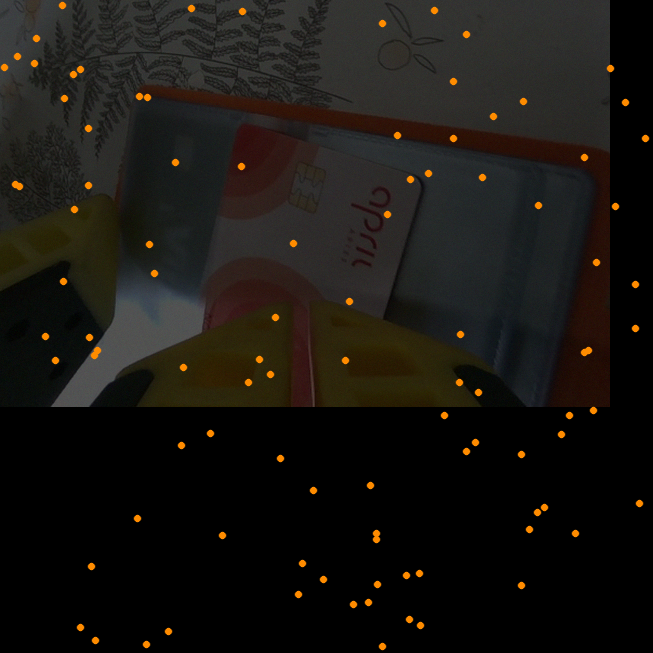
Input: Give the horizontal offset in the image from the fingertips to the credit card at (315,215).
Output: Approximately 0.4 cm to the right.
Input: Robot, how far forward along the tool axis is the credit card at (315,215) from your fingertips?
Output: It's 2.8 cm.
